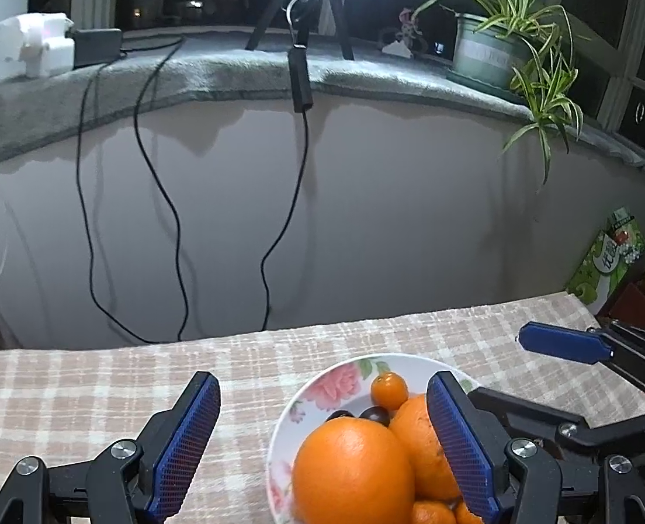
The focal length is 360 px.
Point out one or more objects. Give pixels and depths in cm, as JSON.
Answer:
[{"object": "wall", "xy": [389, 186], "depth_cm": 45.5}, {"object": "table", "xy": [39, 391], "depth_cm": 20.5}]

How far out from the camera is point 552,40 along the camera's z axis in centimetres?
31.7

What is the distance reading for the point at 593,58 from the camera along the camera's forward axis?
1167 millimetres

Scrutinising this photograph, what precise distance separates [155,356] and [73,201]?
0.228 metres

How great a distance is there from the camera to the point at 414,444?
17.9 cm

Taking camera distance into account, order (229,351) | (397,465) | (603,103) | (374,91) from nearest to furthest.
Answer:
(397,465), (229,351), (374,91), (603,103)

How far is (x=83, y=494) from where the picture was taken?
55mm

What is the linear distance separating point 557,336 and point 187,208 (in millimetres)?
384

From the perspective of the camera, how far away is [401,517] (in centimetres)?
14.2

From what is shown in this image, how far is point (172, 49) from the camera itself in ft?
1.051

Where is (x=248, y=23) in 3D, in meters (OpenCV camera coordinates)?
(-0.220, -0.722, 0.892)

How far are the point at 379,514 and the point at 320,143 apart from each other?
360 millimetres

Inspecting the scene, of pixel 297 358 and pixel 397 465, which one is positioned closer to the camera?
pixel 397 465

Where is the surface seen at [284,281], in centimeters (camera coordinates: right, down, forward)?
(-5.3, 2.7, 50.8)

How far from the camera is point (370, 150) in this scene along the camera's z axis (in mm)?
414

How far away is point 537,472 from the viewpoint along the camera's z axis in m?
0.060

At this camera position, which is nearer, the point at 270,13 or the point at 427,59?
the point at 270,13

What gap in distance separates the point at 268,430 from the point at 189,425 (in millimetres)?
159
